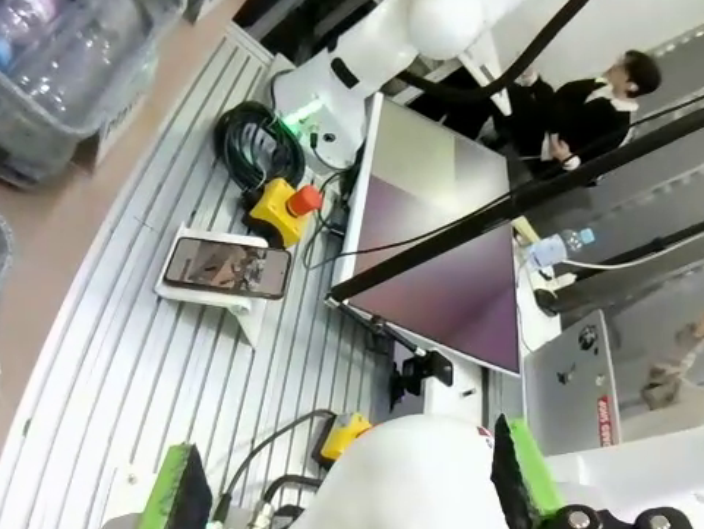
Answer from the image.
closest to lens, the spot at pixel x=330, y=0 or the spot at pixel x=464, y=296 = spot at pixel x=464, y=296
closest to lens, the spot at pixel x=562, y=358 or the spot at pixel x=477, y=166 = spot at pixel x=562, y=358
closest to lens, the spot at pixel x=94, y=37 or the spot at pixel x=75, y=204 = spot at pixel x=75, y=204
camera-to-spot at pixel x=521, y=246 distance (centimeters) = 124.5
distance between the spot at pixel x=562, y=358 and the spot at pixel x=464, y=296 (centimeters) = 25.8
